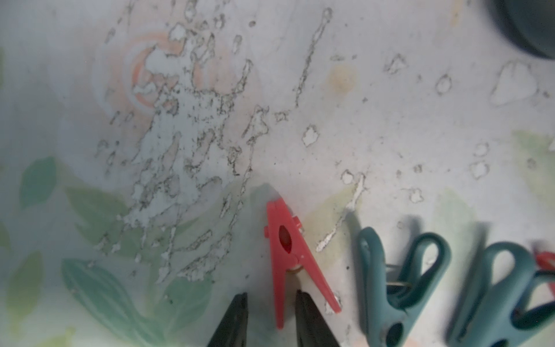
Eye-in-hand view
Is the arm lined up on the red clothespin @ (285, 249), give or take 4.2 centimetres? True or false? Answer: true
